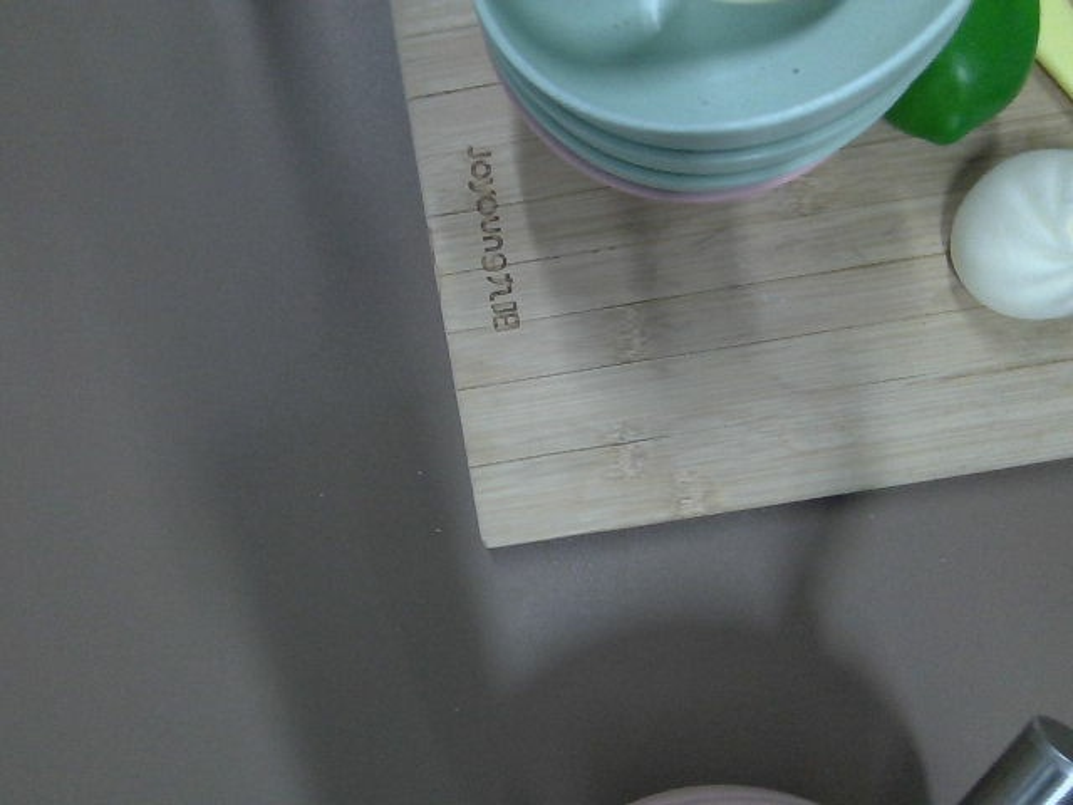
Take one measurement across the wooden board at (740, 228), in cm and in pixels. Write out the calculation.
True size ≈ 20.1 cm
Edges: (437, 274), (960, 196)
Size in the image = √((960 - 437)² + (274 - 196)²) = 529 px
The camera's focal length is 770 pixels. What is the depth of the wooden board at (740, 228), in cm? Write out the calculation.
Distance from the camera = focal length · true size / size in the image = 770 · 20.1 / 529 = 29.3 cm
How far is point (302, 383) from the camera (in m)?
0.321
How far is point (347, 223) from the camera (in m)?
0.315
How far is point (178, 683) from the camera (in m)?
0.331
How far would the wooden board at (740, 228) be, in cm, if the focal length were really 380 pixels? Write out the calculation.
Distance from the camera = focal length · true size / size in the image = 380 · 20.1 / 529 = 14.4 cm
